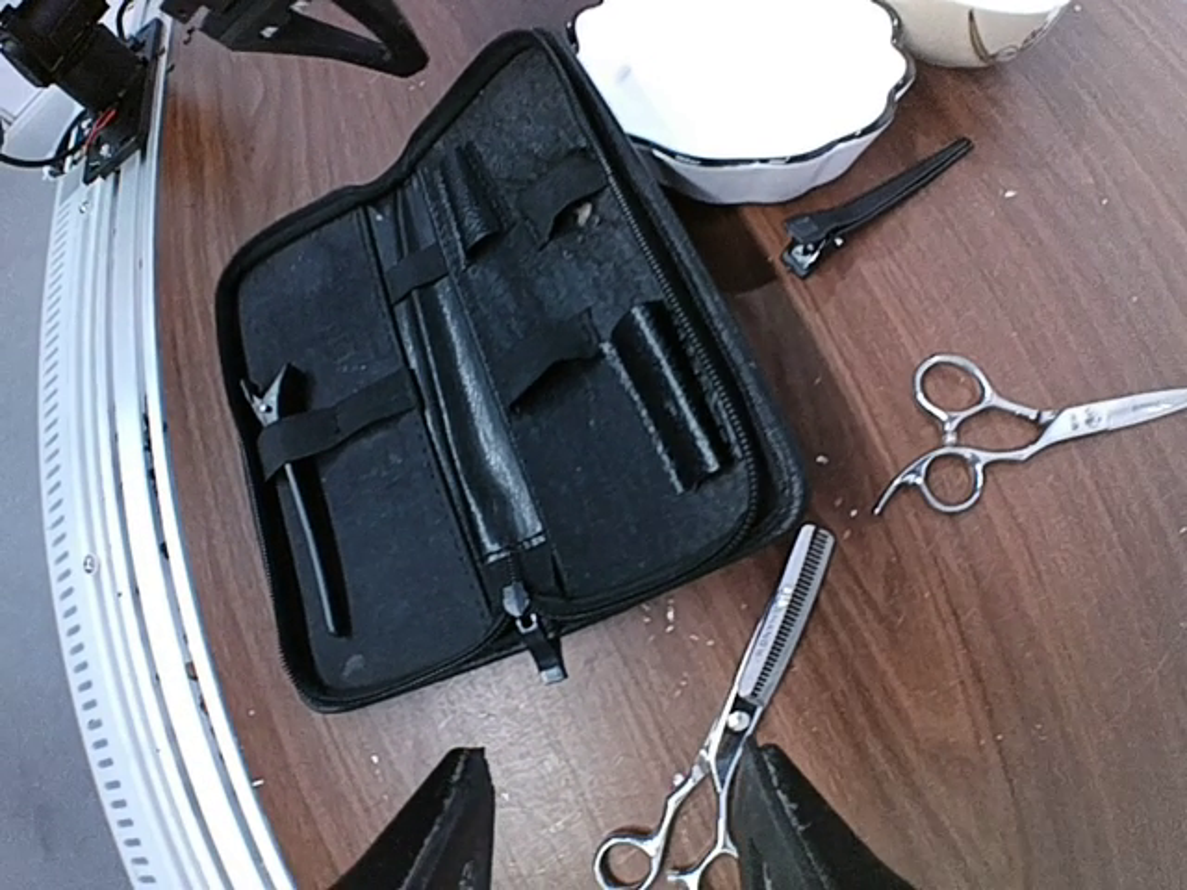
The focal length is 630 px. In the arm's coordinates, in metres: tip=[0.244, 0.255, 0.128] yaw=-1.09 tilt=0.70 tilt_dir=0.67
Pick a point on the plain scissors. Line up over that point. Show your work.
Plain scissors: pixel (1078, 421)
Going straight down, the gripper lands at: (668, 691)
Error right in the picture ≈ 0.163 m
Error up in the picture ≈ 0.084 m
Picture right, in the arm's axes = (cos(yaw), sin(yaw)) = (cos(-1.09), sin(-1.09)) = (0.462, -0.887)
Picture up, in the arm's axes = (-sin(yaw), cos(yaw)) = (0.887, 0.462)
Move = error right × picture right + error up × picture up = 0.163 × (0.462, -0.887) + 0.084 × (0.887, 0.462) = (0.150, -0.106) m
New position = tip + move = (0.244, 0.255) + (0.150, -0.106) = (0.394, 0.149) m
Distance to move = √(0.150² + (-0.106)²) = 0.184 m
Lined up before moving (within 0.02 m)? 0.184 ≥ 0.02, so no
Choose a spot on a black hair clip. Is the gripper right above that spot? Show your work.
Black hair clip: pixel (818, 232)
Going straight down, the gripper lands at: (668, 691)
Error right in the picture ≈ 0.063 m
Error up in the picture ≈ 0.154 m
Picture right, in the arm's axes = (cos(yaw), sin(yaw)) = (cos(-1.09), sin(-1.09)) = (0.462, -0.887)
Picture up, in the arm's axes = (-sin(yaw), cos(yaw)) = (0.887, 0.462)
Move = error right × picture right + error up × picture up = 0.063 × (0.462, -0.887) + 0.154 × (0.887, 0.462) = (0.166, 0.015) m
New position = tip + move = (0.244, 0.255) + (0.166, 0.015) = (0.410, 0.270) m
Distance to move = √(0.166² + 0.015²) = 0.167 m
Lined up (within 0.02 m)? 0.167 ≥ 0.02, so no
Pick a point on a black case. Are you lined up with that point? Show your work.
Black case: pixel (533, 436)
Going straight down, the gripper lands at: (668, 691)
Error right in the picture ≈ -0.041 m
Error up in the picture ≈ 0.087 m
Picture right, in the arm's axes = (cos(yaw), sin(yaw)) = (cos(-1.09), sin(-1.09)) = (0.462, -0.887)
Picture up, in the arm's axes = (-sin(yaw), cos(yaw)) = (0.887, 0.462)
Move = error right × picture right + error up × picture up = -0.041 × (0.462, -0.887) + 0.087 × (0.887, 0.462) = (0.058, 0.077) m
New position = tip + move = (0.244, 0.255) + (0.058, 0.077) = (0.302, 0.332) m
Distance to move = √(0.058² + 0.077²) = 0.096 m
Lined up (within 0.02 m)? 0.096 ≥ 0.02, so no
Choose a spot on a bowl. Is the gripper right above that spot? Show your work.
Bowl: pixel (826, 78)
Going straight down, the gripper lands at: (668, 691)
Error right in the picture ≈ 0.075 m
Error up in the picture ≈ 0.213 m
Picture right, in the arm's axes = (cos(yaw), sin(yaw)) = (cos(-1.09), sin(-1.09)) = (0.462, -0.887)
Picture up, in the arm's axes = (-sin(yaw), cos(yaw)) = (0.887, 0.462)
Move = error right × picture right + error up × picture up = 0.075 × (0.462, -0.887) + 0.213 × (0.887, 0.462) = (0.224, 0.032) m
New position = tip + move = (0.244, 0.255) + (0.224, 0.032) = (0.468, 0.287) m
Distance to move = √(0.224² + 0.032²) = 0.226 m
Lined up (within 0.02 m)? 0.226 ≥ 0.02, so no
